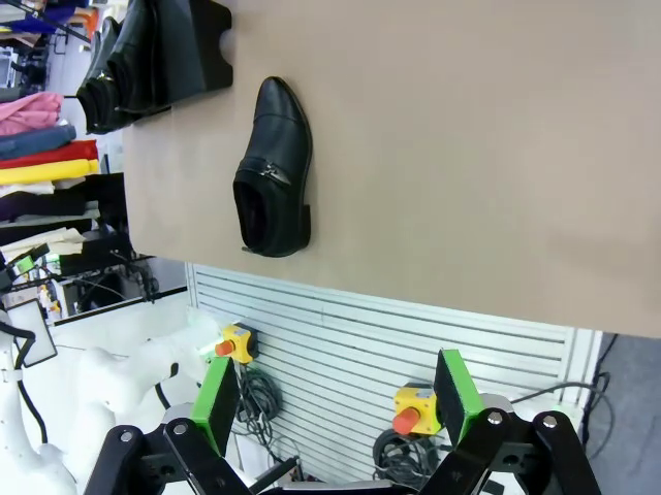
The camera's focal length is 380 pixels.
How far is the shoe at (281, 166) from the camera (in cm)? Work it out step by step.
True span ≈ 9.7 cm
Edges: (240, 165), (308, 167)
Apparent span = √((308 − 240)² + (167 − 165)²) = 68 px
Depth = focal length × true span ÷ apparent span = 380 × 9.7 ÷ 68 = 54.2 cm
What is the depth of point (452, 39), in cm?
38.2
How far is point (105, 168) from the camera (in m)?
2.78
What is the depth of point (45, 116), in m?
1.45
